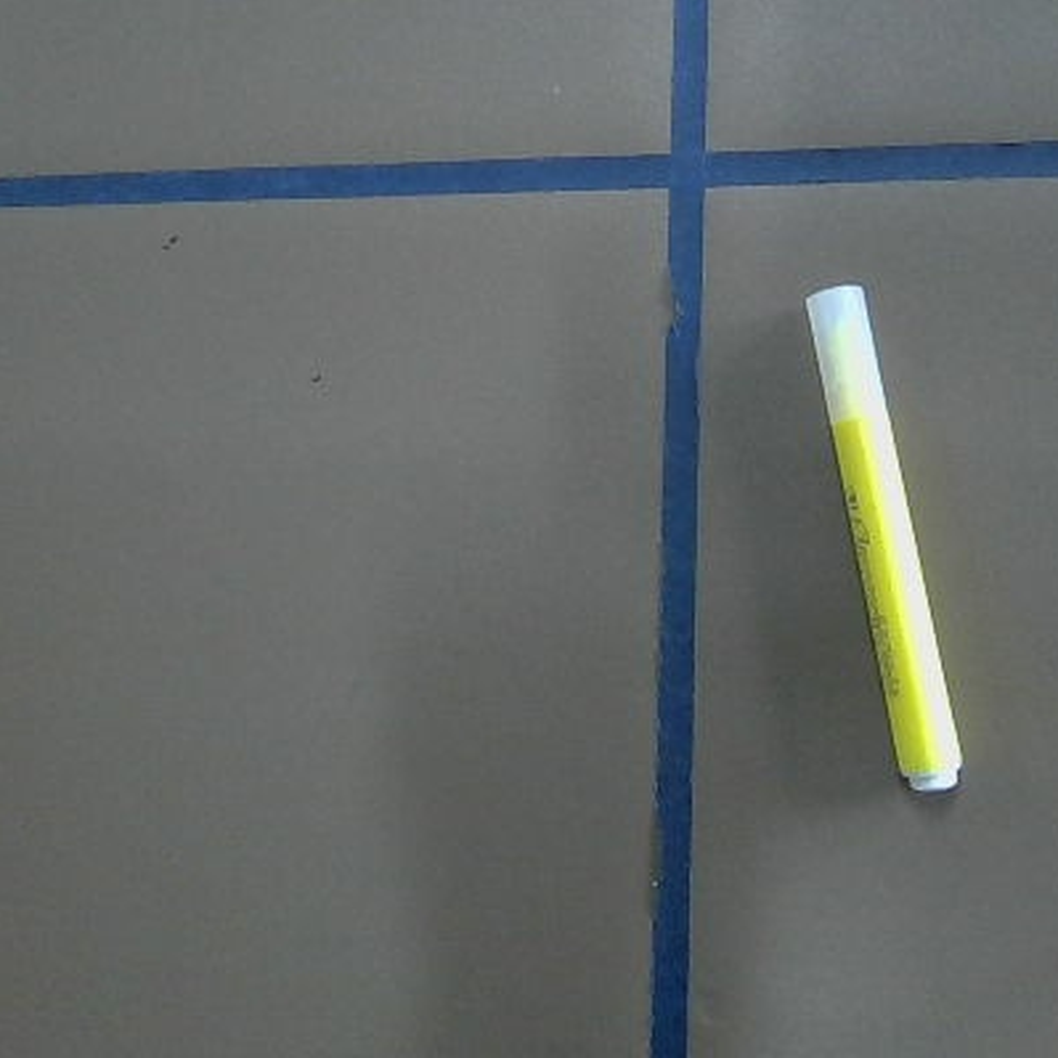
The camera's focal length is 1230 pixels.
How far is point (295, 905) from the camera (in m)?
0.35
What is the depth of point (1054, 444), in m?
0.33
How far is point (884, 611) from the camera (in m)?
0.32
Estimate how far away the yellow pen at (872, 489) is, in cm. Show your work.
Actual size: about 13.3 cm
Edge pixels: (830, 291), (936, 791)
Apparent size = sqrt((936 - 830)^2 + (791 - 291)^2) = 511 px
Distance = focal length * actual size / apparent size = 1230 * 13.3 / 511 = 32.0 cm
